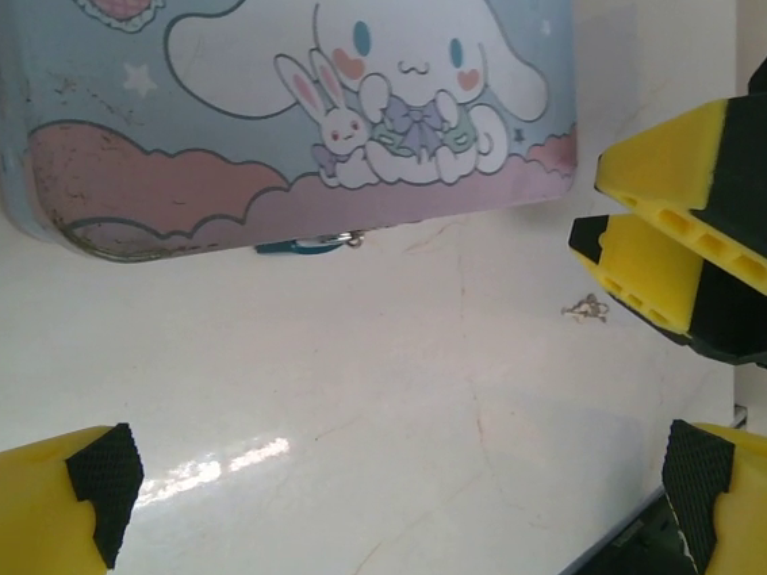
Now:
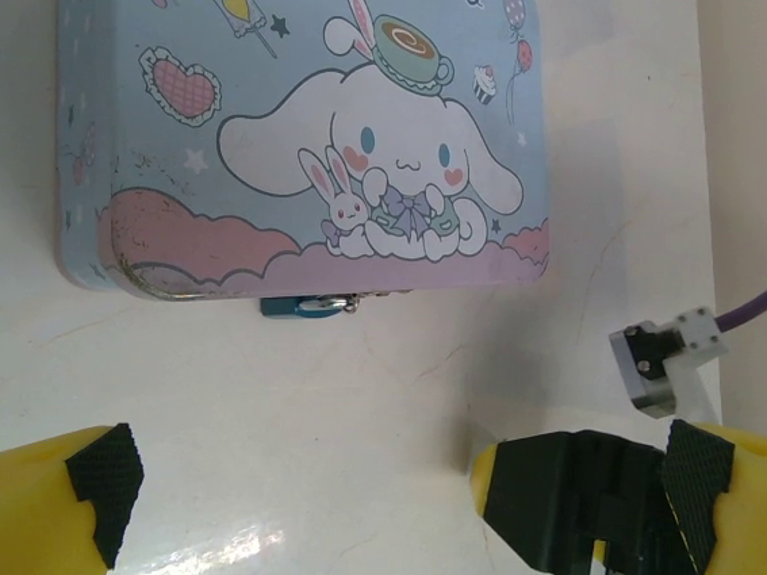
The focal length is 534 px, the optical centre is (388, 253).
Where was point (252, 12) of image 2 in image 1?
out of view
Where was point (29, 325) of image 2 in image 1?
out of view
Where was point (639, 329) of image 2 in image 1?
moved
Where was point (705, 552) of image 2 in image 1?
on the gripper
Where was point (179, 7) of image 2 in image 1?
out of view
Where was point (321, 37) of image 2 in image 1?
out of view
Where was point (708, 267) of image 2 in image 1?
hidden
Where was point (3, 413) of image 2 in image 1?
out of view
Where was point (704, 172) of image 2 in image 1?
[732, 61]
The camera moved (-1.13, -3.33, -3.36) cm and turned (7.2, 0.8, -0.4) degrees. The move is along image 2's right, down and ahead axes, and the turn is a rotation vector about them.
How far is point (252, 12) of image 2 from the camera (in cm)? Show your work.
In image 1: out of view, so can't triangulate
Depth by eye ~ 13.8 cm
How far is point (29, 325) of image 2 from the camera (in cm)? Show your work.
In image 1: out of view, so can't triangulate
Depth by eye ~ 16.3 cm
